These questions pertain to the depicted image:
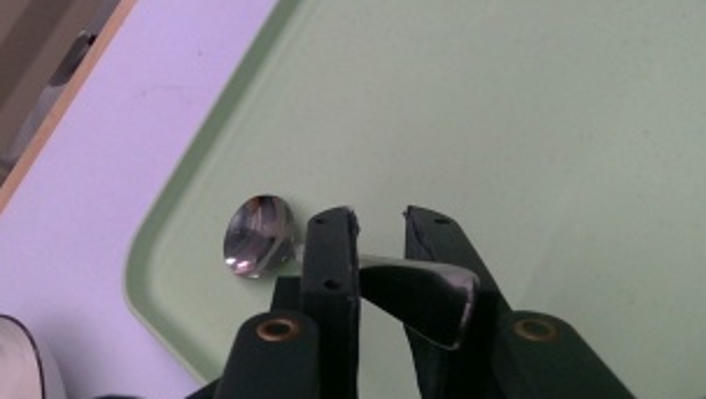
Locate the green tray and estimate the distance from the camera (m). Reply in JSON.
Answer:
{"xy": [588, 82], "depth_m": 0.169}

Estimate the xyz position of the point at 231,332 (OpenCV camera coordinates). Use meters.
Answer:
(-0.049, 0.054, 0.201)

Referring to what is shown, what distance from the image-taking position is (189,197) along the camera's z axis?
252mm

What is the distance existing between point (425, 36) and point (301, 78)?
0.211 ft

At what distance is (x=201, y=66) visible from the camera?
12.03 inches

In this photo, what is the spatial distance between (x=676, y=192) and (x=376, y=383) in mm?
103

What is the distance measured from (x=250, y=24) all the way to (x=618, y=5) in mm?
196

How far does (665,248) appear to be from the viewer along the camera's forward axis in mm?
137

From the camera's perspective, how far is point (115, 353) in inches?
9.27

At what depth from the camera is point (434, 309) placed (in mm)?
83

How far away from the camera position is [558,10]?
18.7 centimetres

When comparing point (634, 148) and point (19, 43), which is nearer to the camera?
point (634, 148)

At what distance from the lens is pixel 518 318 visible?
7.6cm

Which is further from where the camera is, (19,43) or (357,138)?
(19,43)

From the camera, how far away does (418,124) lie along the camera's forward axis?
198 millimetres

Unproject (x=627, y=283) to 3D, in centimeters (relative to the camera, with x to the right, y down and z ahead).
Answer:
(7.3, 2.3, 13.8)

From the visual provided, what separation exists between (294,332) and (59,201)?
32.1 cm

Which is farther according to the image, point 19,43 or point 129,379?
point 19,43
